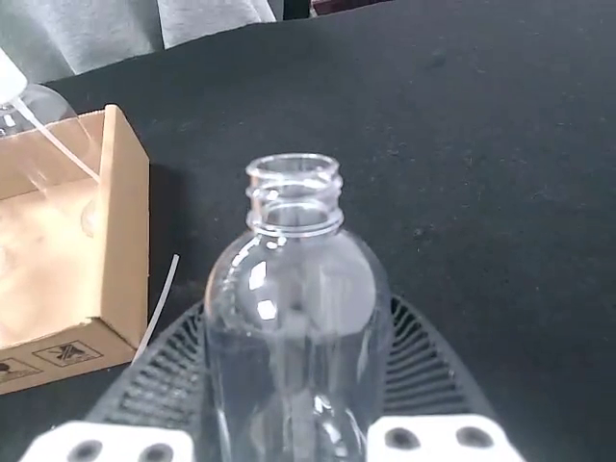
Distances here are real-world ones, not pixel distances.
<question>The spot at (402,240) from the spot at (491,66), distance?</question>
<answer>~0.142 m</answer>
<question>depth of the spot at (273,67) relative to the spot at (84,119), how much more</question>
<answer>~0.083 m</answer>
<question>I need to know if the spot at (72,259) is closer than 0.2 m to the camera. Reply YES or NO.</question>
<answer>NO</answer>
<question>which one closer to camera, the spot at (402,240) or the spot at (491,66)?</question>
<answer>the spot at (402,240)</answer>
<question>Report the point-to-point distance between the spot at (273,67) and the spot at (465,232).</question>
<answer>~0.189 m</answer>
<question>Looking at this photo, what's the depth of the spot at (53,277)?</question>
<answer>~0.262 m</answer>
